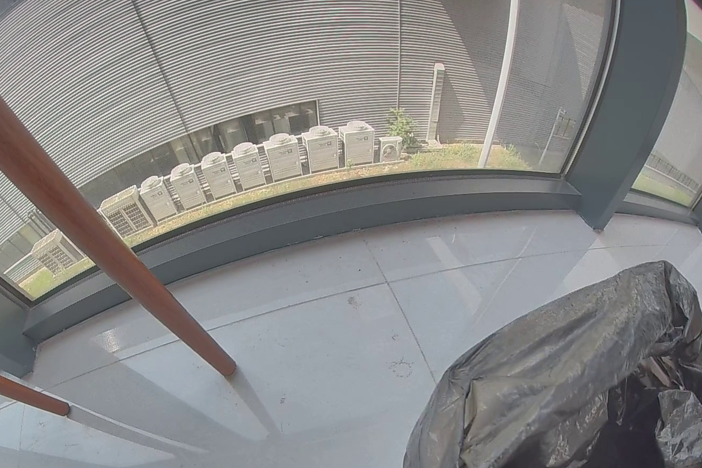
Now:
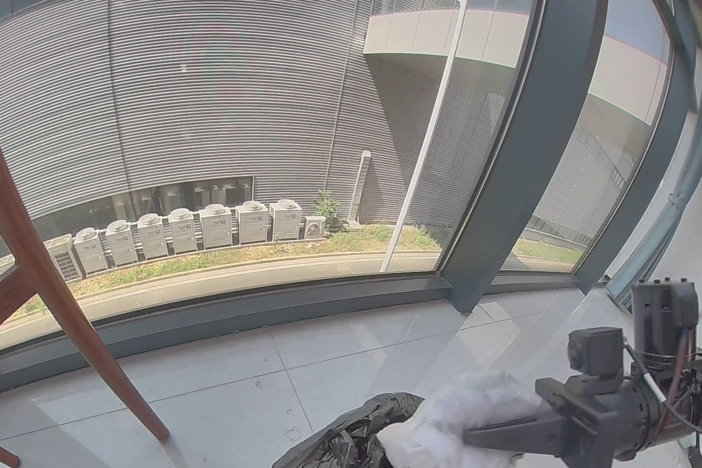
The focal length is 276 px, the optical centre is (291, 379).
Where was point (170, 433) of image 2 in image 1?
[239, 367]
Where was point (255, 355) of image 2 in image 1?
[345, 264]
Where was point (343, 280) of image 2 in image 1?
[450, 175]
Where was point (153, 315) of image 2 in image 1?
[215, 225]
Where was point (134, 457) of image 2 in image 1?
[197, 395]
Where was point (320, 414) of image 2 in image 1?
[435, 342]
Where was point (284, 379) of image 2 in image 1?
[385, 294]
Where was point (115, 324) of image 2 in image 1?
[170, 242]
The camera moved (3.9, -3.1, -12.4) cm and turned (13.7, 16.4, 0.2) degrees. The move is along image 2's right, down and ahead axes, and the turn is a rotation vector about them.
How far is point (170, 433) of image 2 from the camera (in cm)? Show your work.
Same point in image 1: (239, 367)
Lens distortion: too large to triangulate
Estimated depth: about 50.1 cm
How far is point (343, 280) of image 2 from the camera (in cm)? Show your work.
Same point in image 1: (450, 175)
Lens distortion: too large to triangulate
Estimated depth: about 76.2 cm
